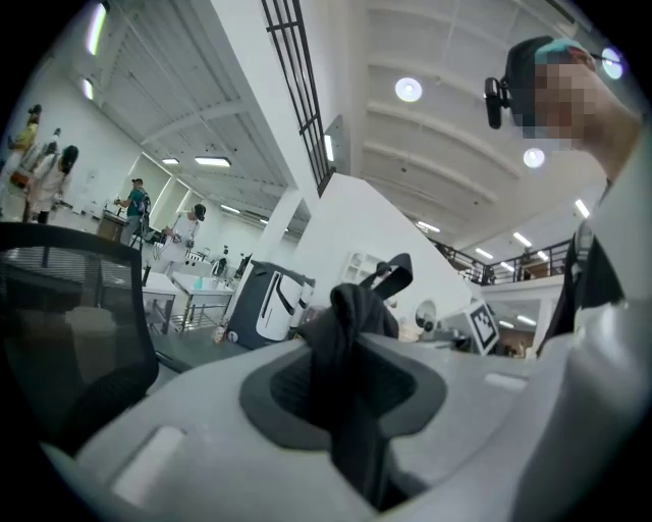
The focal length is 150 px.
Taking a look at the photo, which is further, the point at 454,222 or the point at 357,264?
the point at 454,222

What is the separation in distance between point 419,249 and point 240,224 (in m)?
6.296

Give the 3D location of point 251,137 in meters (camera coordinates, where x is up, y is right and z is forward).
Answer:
(1.931, -1.308, 1.882)

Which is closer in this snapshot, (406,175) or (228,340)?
(228,340)

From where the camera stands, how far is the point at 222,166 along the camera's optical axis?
301.3 centimetres

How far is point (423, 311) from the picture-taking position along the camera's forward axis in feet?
9.296

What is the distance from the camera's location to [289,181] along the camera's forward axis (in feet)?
7.831

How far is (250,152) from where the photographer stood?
226.6 centimetres

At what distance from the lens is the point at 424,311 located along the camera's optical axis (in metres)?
2.834

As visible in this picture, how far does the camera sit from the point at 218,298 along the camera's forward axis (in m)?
1.640

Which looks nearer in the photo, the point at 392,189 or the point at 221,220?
the point at 221,220

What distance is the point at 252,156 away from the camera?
2379mm

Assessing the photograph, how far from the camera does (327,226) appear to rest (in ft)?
11.029

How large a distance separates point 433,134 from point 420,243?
145.86 inches

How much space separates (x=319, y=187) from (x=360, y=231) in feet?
5.242

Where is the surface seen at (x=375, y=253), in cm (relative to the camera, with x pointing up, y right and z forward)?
(11.6, 87.6, 316.4)

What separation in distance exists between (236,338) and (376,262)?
2616 millimetres

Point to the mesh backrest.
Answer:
[61, 316]
